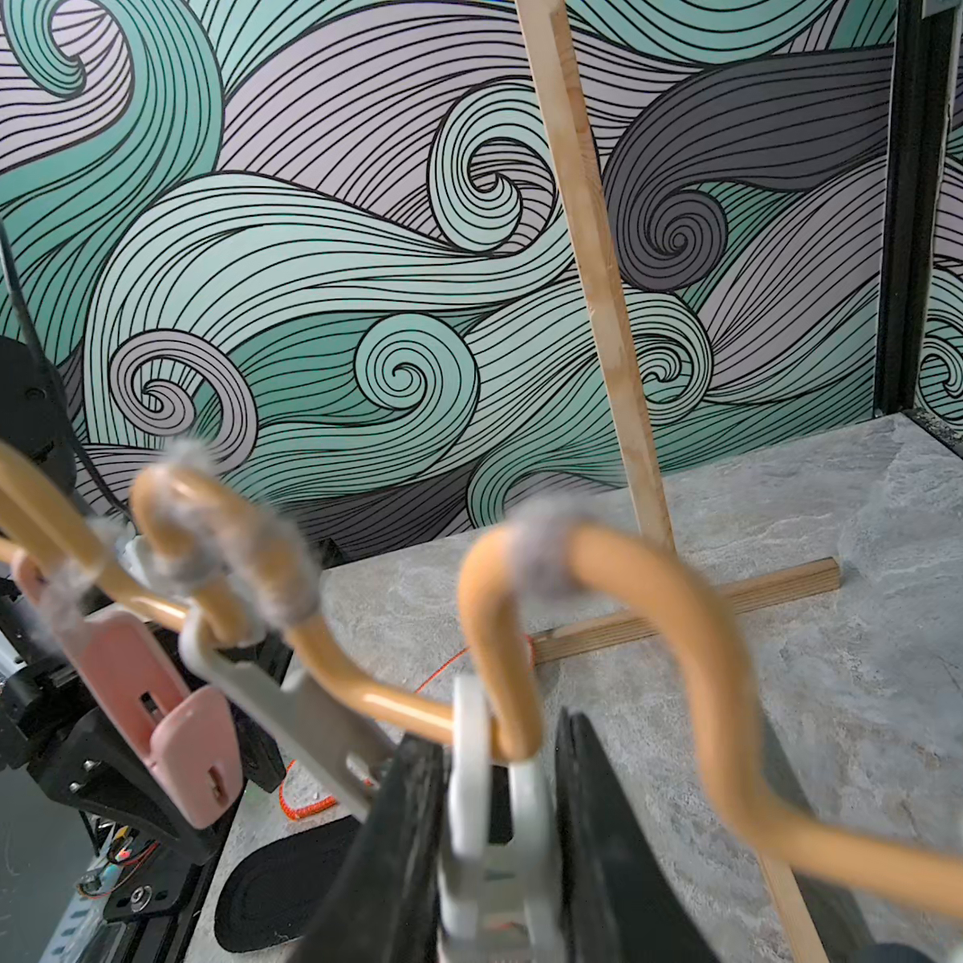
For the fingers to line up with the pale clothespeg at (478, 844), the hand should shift 0.002 m to the left.
